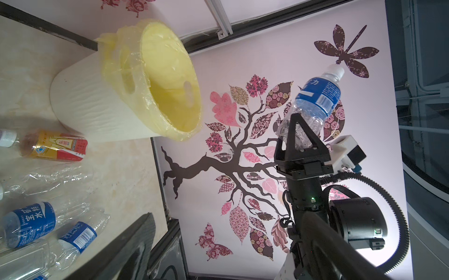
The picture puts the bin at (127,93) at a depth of twelve inches.
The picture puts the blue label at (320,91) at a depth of eleven inches.
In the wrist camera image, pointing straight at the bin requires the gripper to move up.
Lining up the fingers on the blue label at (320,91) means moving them six inches to the right and one inch up.
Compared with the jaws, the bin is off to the left.
